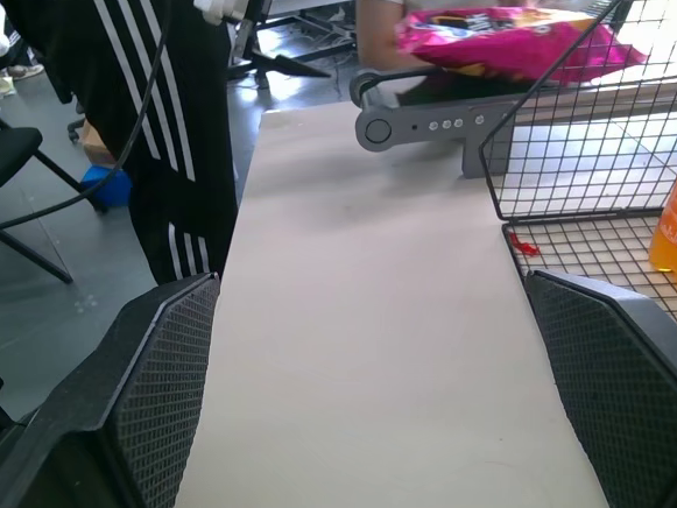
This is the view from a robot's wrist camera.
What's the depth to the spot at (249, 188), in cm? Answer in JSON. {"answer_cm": 47.3}
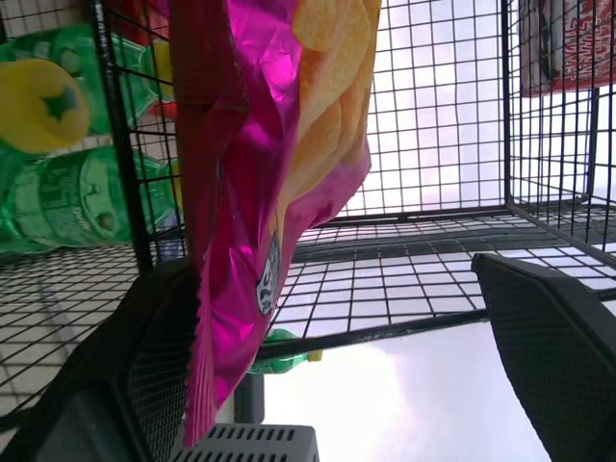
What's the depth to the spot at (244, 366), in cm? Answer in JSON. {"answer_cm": 8.8}
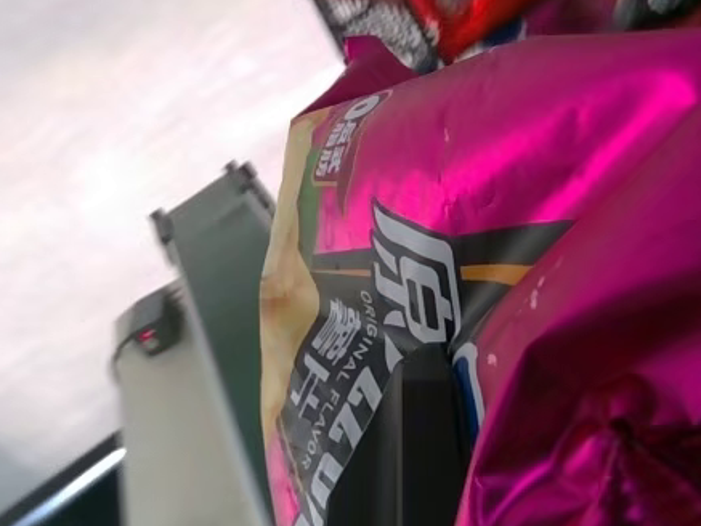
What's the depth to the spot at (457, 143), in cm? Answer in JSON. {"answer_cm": 9.3}
